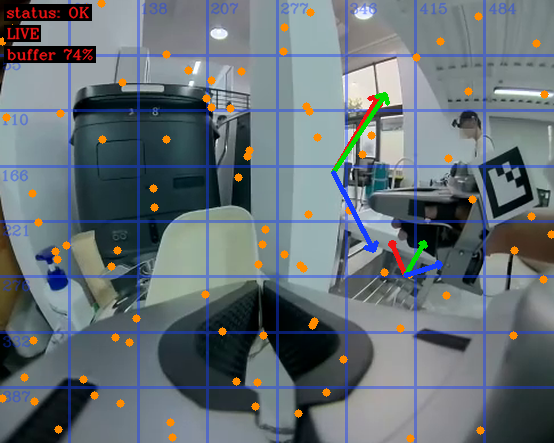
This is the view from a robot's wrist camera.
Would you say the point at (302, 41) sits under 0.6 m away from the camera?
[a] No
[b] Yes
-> b
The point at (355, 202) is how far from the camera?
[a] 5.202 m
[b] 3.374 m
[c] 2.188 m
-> b
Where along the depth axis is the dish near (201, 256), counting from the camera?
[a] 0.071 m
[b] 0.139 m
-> b
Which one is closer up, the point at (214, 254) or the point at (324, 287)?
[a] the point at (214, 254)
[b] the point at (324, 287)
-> a
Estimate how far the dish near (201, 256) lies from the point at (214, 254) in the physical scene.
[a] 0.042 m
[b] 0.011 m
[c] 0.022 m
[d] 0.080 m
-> b
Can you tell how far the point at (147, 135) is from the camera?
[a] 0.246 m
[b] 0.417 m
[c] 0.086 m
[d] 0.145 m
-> b
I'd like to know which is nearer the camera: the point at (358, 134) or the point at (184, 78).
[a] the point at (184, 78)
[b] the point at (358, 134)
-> a
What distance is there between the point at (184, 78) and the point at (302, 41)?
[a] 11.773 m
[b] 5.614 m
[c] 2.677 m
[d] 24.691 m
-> b
